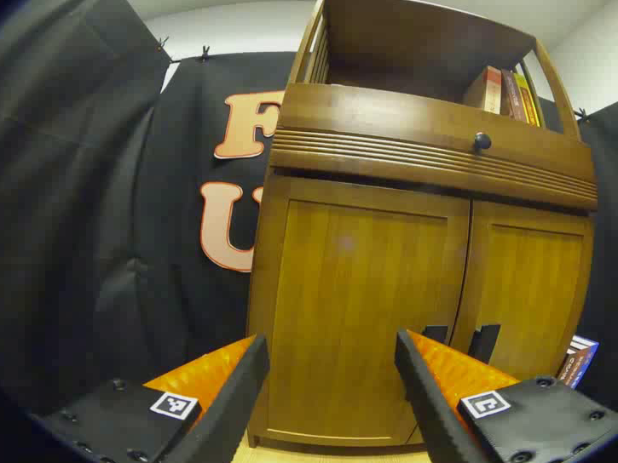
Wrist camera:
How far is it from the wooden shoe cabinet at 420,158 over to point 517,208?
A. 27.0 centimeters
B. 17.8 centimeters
B.
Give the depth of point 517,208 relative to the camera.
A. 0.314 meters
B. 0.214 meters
A.
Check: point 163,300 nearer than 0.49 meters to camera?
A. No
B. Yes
A.
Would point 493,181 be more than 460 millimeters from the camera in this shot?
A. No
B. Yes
A.
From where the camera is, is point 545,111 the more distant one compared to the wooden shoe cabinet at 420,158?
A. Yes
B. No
A.
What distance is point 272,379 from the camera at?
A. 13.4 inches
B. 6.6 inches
A.
